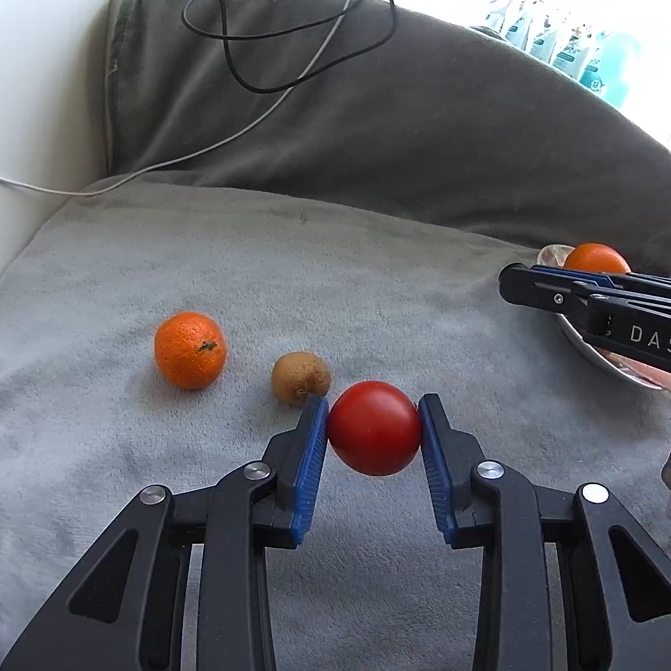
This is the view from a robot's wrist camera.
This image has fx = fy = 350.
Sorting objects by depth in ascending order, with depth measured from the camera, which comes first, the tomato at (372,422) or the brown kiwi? The tomato
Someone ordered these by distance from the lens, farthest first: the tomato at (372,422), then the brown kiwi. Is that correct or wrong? Wrong
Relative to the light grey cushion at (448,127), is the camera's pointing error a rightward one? No
